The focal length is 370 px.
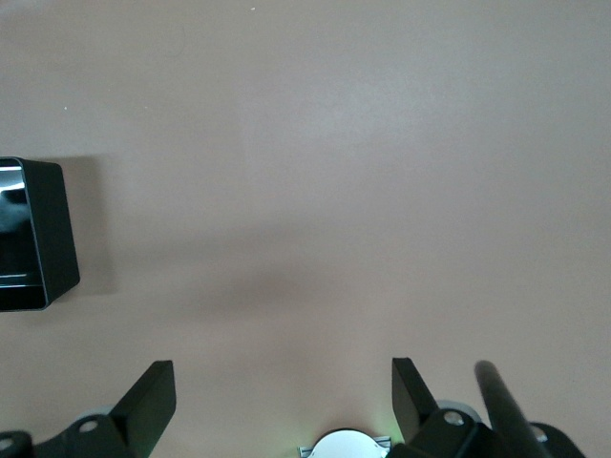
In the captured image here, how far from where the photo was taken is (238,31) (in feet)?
1.97

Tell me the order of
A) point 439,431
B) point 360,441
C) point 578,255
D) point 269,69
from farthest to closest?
point 360,441
point 578,255
point 269,69
point 439,431

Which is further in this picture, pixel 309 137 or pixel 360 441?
pixel 360 441

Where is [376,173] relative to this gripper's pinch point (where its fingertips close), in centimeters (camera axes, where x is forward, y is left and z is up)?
(47.4, -12.9, 15.9)

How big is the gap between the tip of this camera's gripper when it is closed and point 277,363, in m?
0.58

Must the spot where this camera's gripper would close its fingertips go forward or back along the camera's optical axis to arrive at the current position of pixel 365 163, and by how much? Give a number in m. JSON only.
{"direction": "forward", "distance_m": 0.471}

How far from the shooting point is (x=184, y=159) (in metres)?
0.64

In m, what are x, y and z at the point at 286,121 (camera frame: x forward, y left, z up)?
(0.625, 0.036, 0.184)

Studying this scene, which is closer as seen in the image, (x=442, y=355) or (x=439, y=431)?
(x=439, y=431)

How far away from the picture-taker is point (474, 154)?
0.63 meters

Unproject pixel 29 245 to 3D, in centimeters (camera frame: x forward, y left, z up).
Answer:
(65.4, 49.8, -2.7)

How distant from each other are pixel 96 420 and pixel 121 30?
67.5 cm

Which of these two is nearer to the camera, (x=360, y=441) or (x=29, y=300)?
(x=29, y=300)

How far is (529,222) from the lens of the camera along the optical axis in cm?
64.9

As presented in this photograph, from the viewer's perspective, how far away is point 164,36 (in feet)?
1.98

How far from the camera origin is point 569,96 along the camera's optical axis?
0.61m

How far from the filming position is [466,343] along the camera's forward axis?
693 millimetres

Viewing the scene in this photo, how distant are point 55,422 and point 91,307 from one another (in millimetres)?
264

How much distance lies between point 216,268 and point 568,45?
0.70 m

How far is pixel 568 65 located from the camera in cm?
60.1

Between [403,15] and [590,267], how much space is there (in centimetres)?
55.1

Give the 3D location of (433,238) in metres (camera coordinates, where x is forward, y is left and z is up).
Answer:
(0.657, -0.224, -0.013)

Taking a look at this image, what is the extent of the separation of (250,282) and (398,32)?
49.5 cm

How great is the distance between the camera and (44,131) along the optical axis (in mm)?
634

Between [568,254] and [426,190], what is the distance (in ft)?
0.94

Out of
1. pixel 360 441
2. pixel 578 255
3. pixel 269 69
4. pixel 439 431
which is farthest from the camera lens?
pixel 360 441

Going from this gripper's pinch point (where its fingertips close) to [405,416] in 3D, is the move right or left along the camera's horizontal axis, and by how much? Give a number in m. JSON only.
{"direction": "right", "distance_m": 0.045}
